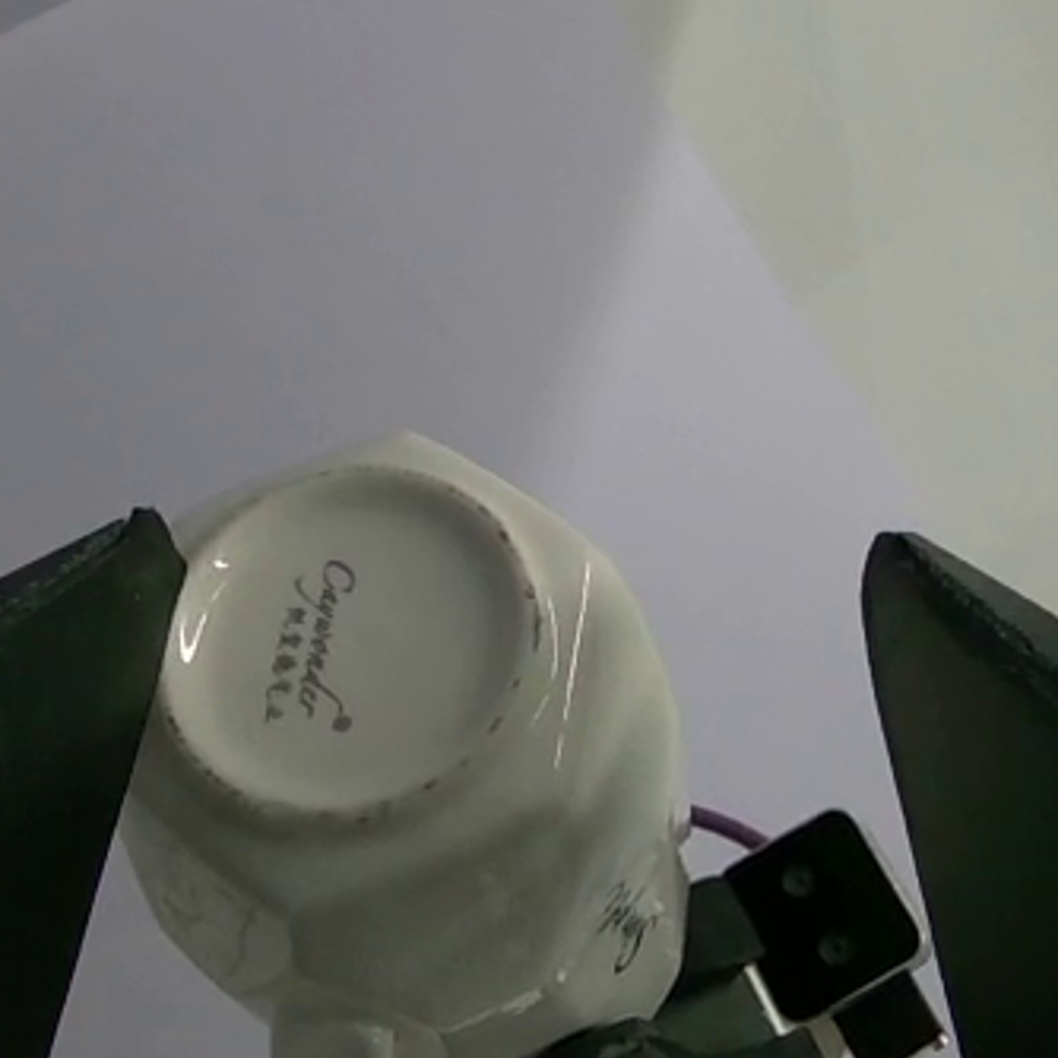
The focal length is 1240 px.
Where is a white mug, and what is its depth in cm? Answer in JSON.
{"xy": [407, 822], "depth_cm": 13.4}
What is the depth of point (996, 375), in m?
0.948
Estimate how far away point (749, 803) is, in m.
0.759
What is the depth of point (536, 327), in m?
0.771
